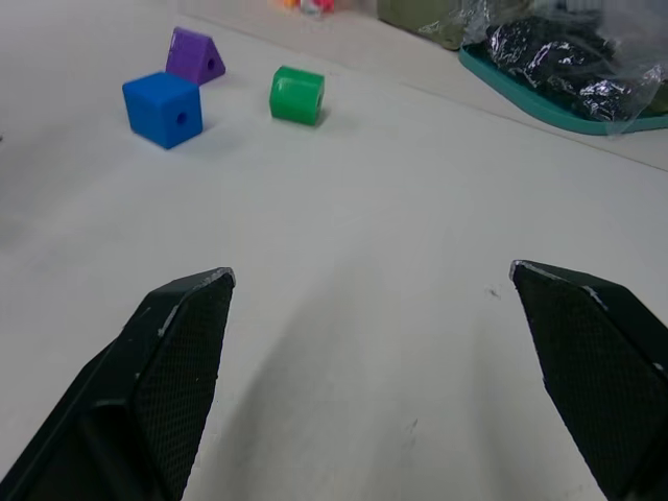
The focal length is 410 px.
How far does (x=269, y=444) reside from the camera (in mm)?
129

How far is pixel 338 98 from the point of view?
0.320 meters

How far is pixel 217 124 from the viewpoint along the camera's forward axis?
10.38 inches

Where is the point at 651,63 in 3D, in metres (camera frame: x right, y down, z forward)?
(0.303, -0.175, 0.384)

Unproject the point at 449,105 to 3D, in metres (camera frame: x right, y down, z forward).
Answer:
(0.100, -0.121, 0.351)

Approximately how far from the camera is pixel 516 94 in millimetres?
360

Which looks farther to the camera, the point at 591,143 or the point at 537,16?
the point at 537,16

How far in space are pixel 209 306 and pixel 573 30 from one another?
469 millimetres

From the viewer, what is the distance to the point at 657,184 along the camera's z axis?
298mm

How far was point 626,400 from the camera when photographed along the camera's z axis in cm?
6.4

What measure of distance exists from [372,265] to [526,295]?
0.099 meters

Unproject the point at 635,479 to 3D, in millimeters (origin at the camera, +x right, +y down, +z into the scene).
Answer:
(47, 36, 63)

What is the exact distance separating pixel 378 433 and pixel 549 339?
0.238 feet

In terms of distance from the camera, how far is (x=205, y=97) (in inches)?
11.30

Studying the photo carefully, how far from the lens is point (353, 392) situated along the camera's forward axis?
145 mm

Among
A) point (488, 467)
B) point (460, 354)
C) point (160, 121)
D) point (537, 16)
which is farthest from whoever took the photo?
point (537, 16)

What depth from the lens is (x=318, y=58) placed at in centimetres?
38.2

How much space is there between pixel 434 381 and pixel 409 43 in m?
0.429

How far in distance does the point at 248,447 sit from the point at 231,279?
6.0 cm

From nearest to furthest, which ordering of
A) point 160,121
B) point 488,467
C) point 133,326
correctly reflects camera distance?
point 133,326 < point 488,467 < point 160,121

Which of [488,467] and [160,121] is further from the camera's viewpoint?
[160,121]

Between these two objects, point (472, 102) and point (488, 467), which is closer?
point (488, 467)

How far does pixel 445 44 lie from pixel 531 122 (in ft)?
0.493
